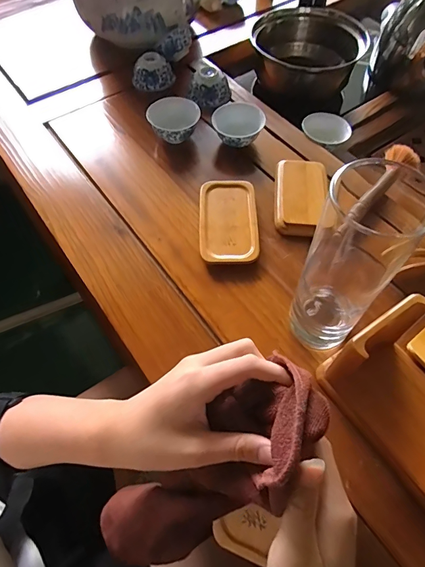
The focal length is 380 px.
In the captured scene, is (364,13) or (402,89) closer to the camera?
(402,89)

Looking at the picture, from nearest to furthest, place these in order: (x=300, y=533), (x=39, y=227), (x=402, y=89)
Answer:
(x=300, y=533) → (x=402, y=89) → (x=39, y=227)

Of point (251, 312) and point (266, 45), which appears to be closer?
point (251, 312)

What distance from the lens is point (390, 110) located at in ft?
1.851

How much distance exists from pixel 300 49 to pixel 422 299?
19.71 inches

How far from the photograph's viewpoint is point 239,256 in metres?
0.372

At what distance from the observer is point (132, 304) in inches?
13.93

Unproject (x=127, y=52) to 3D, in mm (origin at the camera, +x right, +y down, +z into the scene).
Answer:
(-128, -349, 570)

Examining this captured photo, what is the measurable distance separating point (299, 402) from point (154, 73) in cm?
48.9

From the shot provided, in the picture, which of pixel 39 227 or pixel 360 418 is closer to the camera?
pixel 360 418

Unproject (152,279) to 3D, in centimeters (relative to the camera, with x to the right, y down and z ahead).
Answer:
(-5.9, -0.4, 36.9)

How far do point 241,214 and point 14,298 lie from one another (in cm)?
116.9

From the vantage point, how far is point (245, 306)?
35.6 centimetres

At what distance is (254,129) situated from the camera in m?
0.447

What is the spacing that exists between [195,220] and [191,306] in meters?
0.100

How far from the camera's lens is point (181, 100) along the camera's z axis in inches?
18.20

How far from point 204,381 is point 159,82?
0.452 m

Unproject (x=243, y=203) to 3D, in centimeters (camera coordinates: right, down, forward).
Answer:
(3.4, -8.7, 40.9)

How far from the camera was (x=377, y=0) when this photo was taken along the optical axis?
2.459 ft

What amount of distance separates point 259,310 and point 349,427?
0.403 feet

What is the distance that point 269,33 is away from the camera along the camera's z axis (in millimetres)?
580

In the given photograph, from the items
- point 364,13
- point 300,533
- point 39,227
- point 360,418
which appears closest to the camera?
point 300,533

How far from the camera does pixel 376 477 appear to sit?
282 mm
